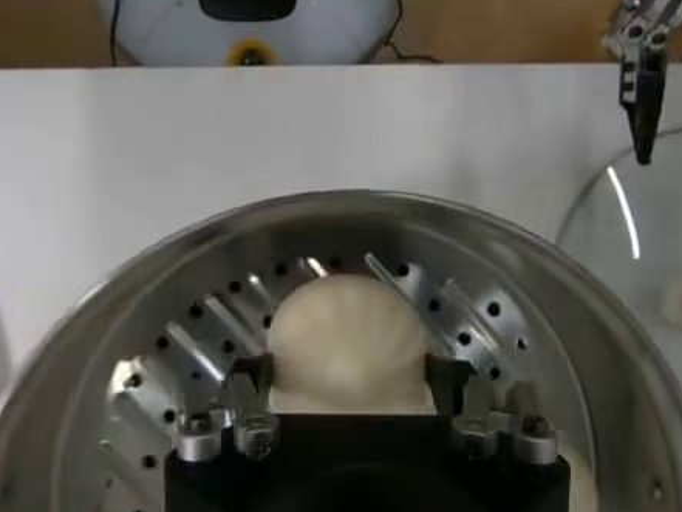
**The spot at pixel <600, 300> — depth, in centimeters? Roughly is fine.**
Estimated at 21 cm.

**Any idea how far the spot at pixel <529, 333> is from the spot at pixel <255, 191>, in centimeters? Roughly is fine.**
The distance is about 23 cm.

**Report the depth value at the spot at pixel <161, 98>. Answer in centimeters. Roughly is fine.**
About 39 cm from the camera.

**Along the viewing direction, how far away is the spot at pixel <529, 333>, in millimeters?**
That's 275 mm.

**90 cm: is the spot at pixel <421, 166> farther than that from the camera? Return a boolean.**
false

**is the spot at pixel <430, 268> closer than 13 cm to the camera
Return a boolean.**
false

